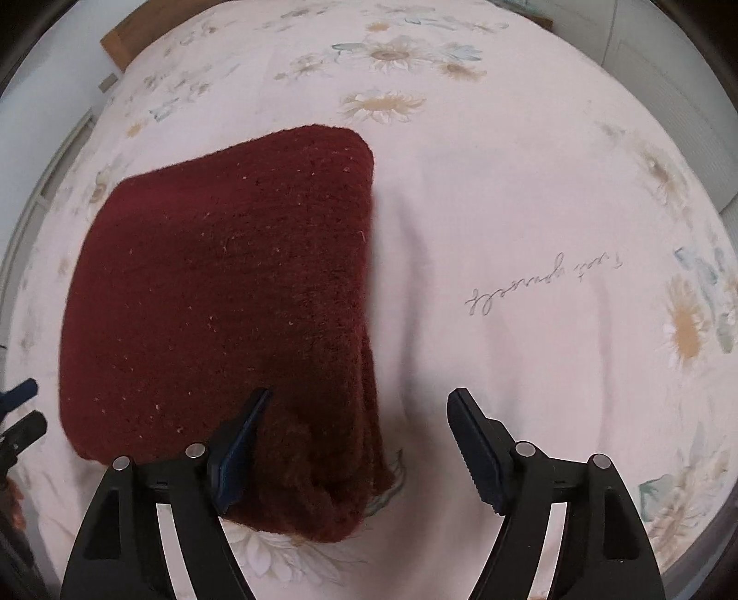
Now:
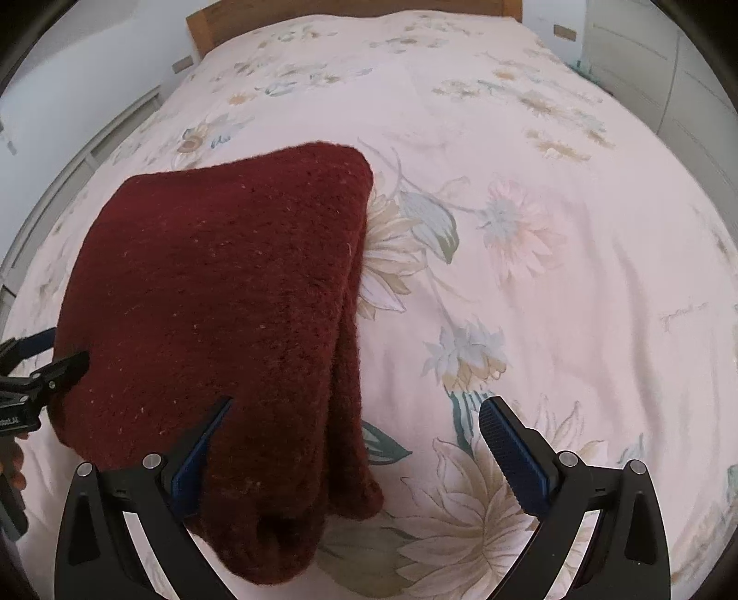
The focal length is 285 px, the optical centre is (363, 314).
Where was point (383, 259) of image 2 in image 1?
hidden
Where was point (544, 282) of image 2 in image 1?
hidden
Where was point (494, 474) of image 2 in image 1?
hidden
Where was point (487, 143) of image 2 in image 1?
hidden
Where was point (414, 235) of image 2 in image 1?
hidden
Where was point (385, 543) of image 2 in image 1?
hidden
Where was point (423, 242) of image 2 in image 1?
hidden
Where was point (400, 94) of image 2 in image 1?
[241, 95]
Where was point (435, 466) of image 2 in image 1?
hidden
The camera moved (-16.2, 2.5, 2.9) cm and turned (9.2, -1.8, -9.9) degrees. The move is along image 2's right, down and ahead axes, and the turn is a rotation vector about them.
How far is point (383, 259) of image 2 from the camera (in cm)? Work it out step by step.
Match in image 1: hidden, so can't triangulate
Depth by eye ≈ 18.4 cm
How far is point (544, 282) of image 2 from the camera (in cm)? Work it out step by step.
Match in image 1: hidden, so can't triangulate
Depth by eye ≈ 15.8 cm
